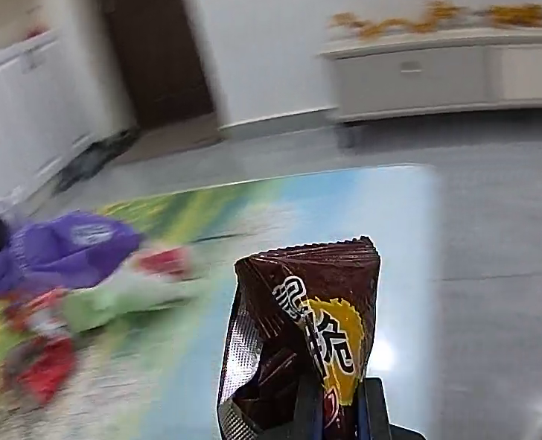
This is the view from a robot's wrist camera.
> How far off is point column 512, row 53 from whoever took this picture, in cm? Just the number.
145.5
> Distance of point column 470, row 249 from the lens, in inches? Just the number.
42.6
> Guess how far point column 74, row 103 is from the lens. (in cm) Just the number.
279.1
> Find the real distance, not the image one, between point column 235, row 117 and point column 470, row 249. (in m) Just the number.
1.481
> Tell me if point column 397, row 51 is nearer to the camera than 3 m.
yes
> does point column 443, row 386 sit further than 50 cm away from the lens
yes
